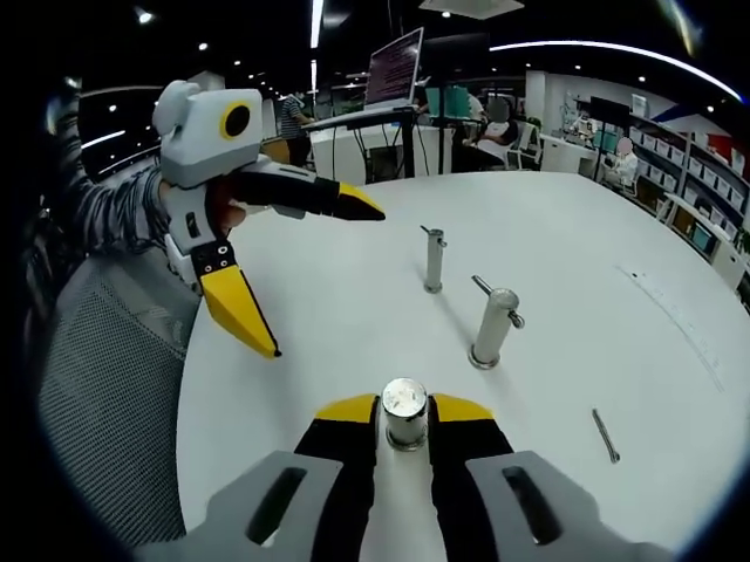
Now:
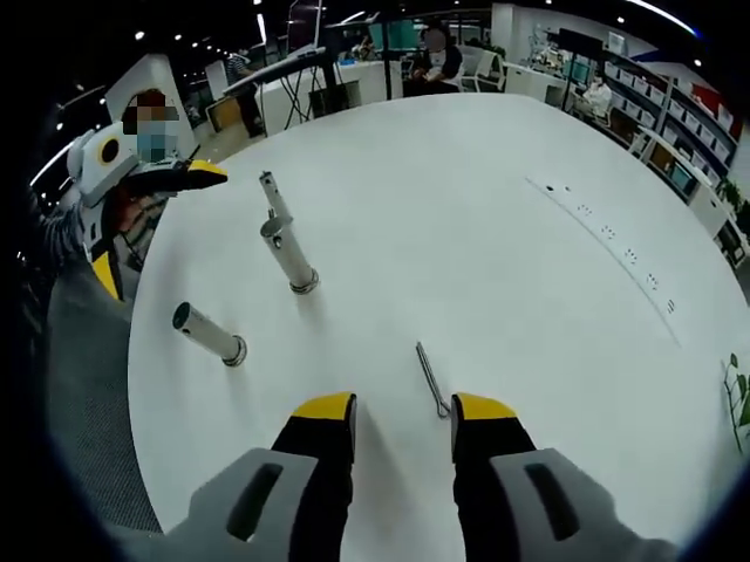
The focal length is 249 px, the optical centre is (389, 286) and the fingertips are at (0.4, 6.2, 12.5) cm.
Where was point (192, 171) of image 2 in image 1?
[343, 195]
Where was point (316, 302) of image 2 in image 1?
[500, 377]
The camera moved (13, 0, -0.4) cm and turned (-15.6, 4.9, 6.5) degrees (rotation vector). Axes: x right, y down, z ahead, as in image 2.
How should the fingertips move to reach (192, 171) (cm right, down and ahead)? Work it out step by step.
Same point in image 1: (343, 195)
Lens distortion: too large to triangulate
Estimated depth ≈ 16.4 cm
Right of the camera ≈ -19.2 cm
Down from the camera ≈ -11.1 cm
Offset = (right, down, depth) - fingertips = (-19.2, -11.1, 16.4) - (0.4, 6.2, 12.5) = (-19.6, -17.3, 3.9) cm
Between the fingers? no
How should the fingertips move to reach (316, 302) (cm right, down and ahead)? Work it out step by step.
Same point in image 1: (500, 377)
Lens distortion: too large to triangulate
Estimated depth ≈ 18.6 cm
Right of the camera ≈ -5.6 cm
Down from the camera ≈ 1.3 cm
Offset = (right, down, depth) - fingertips = (-5.6, 1.3, 18.6) - (0.4, 6.2, 12.5) = (-6.0, -4.9, 6.1) cm
Between the fingers? no
